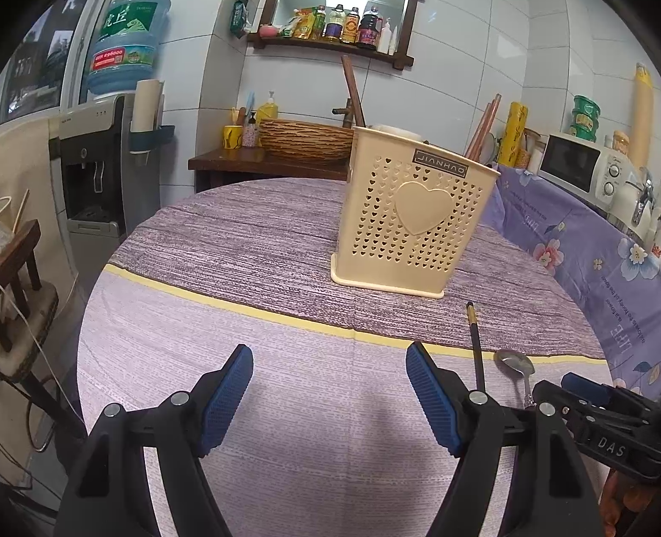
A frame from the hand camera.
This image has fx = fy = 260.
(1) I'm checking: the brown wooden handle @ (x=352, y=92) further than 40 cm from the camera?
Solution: No.
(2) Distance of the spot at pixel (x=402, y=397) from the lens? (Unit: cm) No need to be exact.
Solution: Its depth is about 16 cm.
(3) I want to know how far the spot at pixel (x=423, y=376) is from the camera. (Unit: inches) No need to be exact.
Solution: Its depth is about 4 in.
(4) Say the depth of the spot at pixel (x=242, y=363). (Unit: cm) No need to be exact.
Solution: Roughly 10 cm from the viewpoint.
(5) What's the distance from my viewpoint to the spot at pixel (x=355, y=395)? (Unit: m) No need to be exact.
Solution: Depth: 0.16 m.
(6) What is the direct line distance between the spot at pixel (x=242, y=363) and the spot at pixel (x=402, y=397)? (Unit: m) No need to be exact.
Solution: It comes to 0.12 m.
